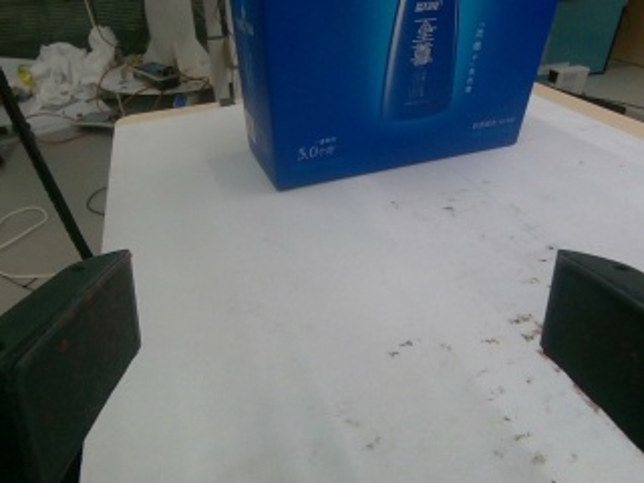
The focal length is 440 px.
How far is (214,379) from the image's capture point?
0.23m

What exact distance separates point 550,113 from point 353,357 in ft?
1.26

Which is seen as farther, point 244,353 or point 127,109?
point 127,109

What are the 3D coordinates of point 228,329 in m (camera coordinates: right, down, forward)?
(-0.056, 0.052, 0.258)

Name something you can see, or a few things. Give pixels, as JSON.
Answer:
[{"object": "box", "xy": [387, 81]}]

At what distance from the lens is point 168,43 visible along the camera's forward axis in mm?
2334

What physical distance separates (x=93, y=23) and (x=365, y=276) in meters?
2.83

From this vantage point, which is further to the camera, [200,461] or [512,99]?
[512,99]

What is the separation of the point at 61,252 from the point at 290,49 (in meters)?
1.36

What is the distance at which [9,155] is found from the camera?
2087 mm

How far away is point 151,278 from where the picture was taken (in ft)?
0.98

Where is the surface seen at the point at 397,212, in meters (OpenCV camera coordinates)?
(0.059, -0.023, 0.348)

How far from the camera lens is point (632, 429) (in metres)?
0.08

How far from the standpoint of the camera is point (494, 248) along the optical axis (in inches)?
12.18

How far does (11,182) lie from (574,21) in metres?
3.06

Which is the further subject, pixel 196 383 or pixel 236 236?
pixel 236 236

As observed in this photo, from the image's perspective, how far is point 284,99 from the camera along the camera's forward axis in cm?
34.0

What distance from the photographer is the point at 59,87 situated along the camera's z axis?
7.678ft
